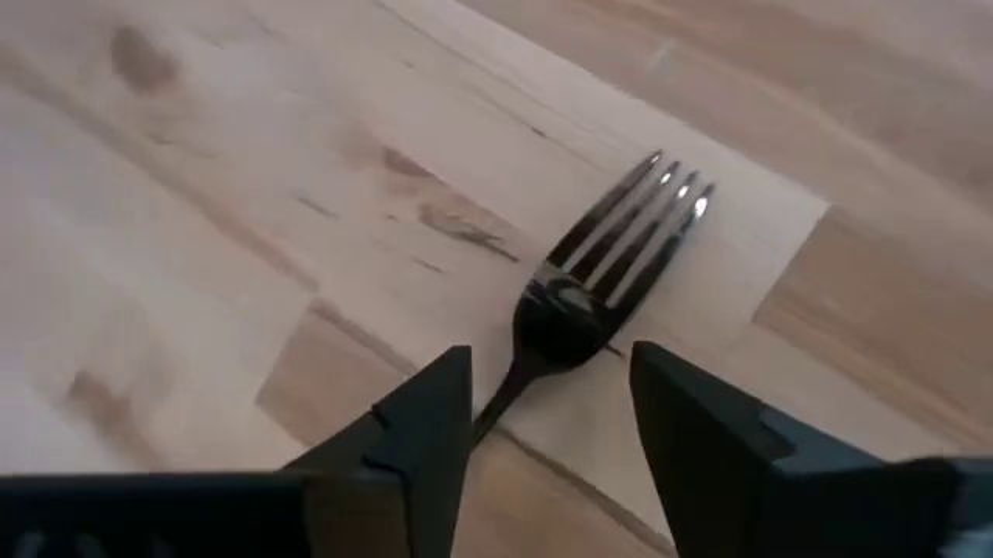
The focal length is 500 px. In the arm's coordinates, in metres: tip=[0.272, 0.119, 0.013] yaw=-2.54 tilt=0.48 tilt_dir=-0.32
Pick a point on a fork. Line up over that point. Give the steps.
Fork: at (608, 264)
Where the gripper would land: (571, 353)
Offset right in the image ≈ 0.009 m
Offset up in the image ≈ 0.023 m
Image right, in the arm's axes = (cos(yaw), sin(yaw)) = (cos(-2.54), sin(-2.54)) = (-0.824, -0.566)
Image up, in the arm's axes = (-sin(yaw), cos(yaw)) = (0.566, -0.824)
Move = offset right · image right + offset up · image up = 0.009 · (-0.824, -0.566) + 0.023 · (0.566, -0.824) = (0.006, -0.024) m
New position = tip + move = (0.272, 0.119) + (0.006, -0.024) = (0.278, 0.095) m
Distance to move = √(0.006² + (-0.024)²) = 0.025 m
Lined up already (within 0.02 m)? 0.025 ≥ 0.02, so no
